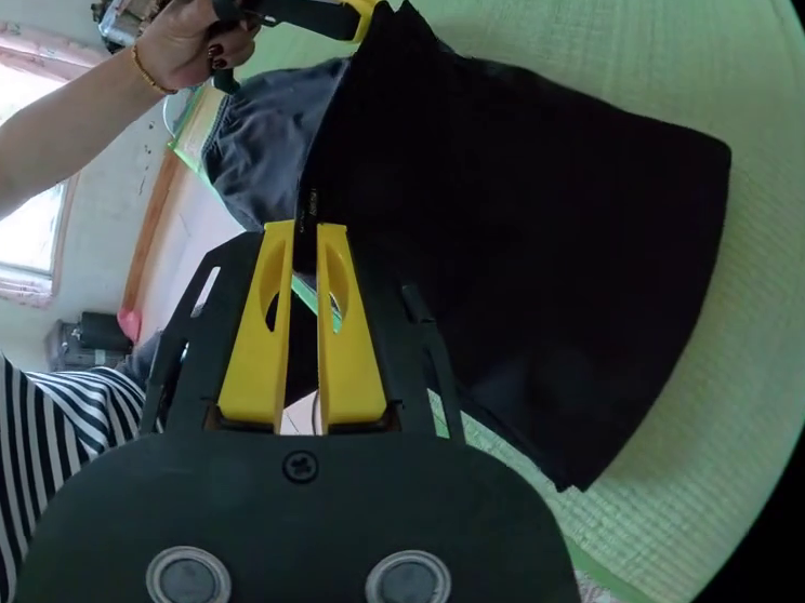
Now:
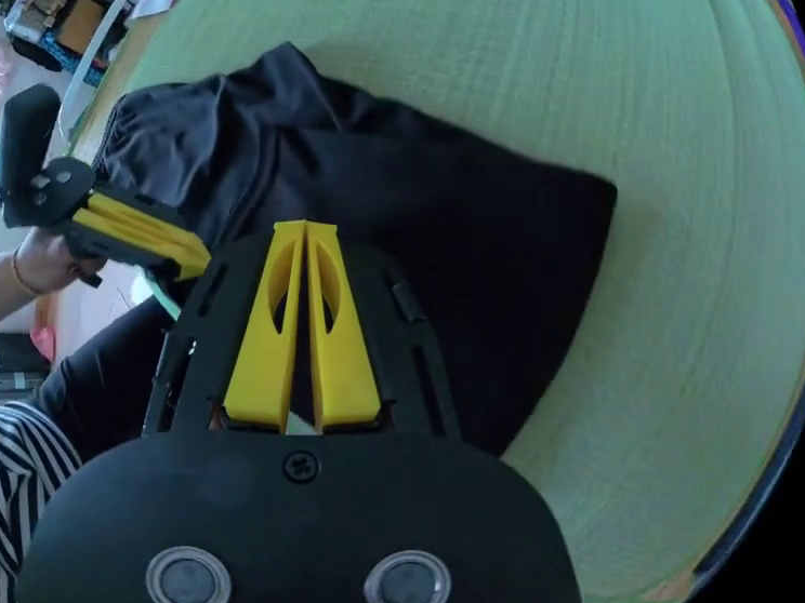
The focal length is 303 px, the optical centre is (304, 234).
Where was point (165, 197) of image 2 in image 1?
[283, 171]
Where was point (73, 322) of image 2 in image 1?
[160, 305]
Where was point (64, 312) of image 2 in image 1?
[154, 294]
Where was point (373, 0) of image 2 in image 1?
out of view
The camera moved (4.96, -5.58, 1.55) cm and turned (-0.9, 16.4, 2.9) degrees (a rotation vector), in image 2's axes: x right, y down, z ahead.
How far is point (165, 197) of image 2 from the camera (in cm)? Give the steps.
Match in image 1: (283, 171)
Lens distortion: too large to triangulate
Depth by eye ~ 47.9 cm
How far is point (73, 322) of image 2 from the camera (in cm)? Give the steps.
Match in image 1: (160, 305)
Lens distortion: too large to triangulate
Depth by eye ~ 268.5 cm
